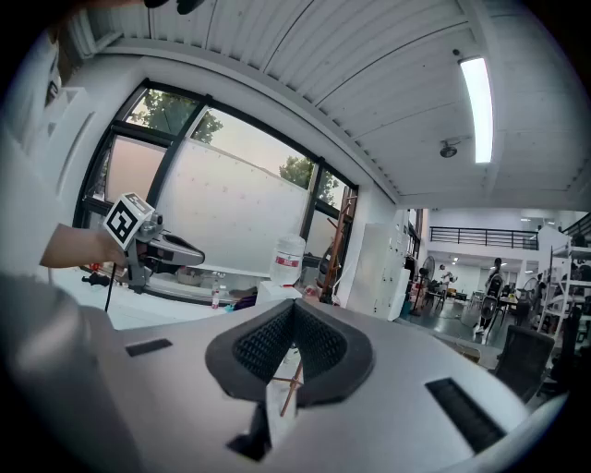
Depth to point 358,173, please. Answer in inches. 81.1 inches.
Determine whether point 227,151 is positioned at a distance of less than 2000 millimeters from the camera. Yes.
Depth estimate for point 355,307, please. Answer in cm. 183.1 centimeters.
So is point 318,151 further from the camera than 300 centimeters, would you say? No.
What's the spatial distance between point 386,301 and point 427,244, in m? 4.556 meters.
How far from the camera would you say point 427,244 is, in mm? 4351 millimeters.
